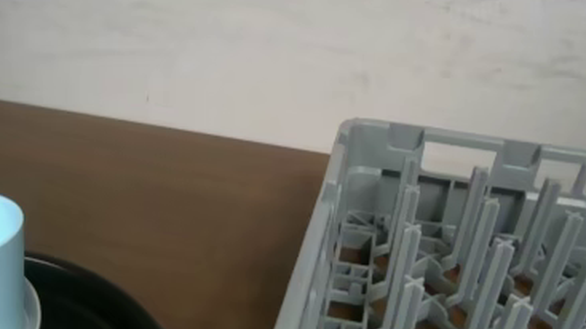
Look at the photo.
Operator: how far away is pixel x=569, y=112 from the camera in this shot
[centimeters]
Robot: 55.8 cm
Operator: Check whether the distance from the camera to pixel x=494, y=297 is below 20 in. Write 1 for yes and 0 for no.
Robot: 1
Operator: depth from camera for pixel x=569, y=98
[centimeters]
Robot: 55.3 cm
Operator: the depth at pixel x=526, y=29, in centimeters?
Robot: 53.8 cm
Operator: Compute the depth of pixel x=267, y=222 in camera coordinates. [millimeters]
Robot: 483 mm
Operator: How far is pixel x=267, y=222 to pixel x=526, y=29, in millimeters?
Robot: 328 mm
